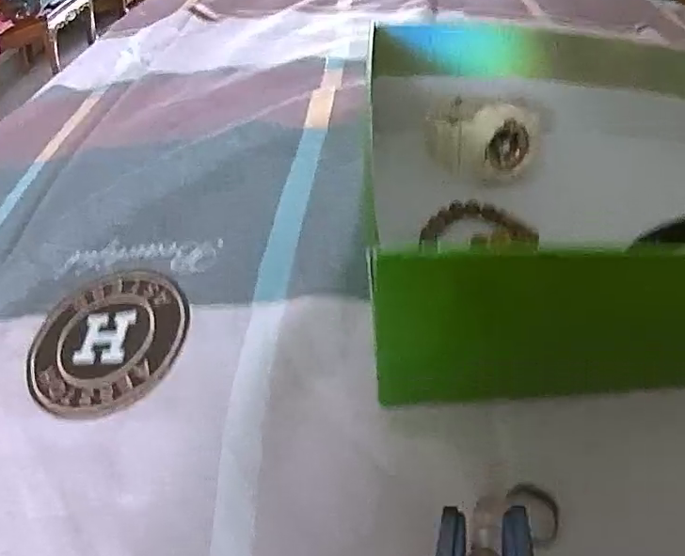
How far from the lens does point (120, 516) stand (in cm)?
18.2

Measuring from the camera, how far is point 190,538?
0.574 ft

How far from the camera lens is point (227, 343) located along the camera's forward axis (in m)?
0.24

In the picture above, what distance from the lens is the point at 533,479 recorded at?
179 mm

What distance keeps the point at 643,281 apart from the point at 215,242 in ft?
0.66

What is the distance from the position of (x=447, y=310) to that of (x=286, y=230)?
0.443 feet

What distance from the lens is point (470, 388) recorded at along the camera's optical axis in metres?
0.20

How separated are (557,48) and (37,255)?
317 mm

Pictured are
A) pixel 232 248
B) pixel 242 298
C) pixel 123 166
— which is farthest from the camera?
pixel 123 166

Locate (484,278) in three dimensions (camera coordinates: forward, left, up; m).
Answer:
(0.162, -0.040, 0.000)

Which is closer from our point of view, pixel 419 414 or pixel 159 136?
pixel 419 414

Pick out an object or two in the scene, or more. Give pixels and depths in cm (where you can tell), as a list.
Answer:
- cloth-covered table (7, 495): 19.1 cm
- brown bead bracelet (480, 228)
- green box (628, 334): 17.7 cm

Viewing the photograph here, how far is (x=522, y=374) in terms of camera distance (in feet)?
0.63

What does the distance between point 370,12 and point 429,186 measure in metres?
0.33

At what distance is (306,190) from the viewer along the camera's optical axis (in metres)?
0.31

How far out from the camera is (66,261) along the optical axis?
0.29 m

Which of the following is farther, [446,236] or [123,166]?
[123,166]

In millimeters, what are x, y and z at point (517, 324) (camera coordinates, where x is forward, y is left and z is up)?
(175, -55, -14)
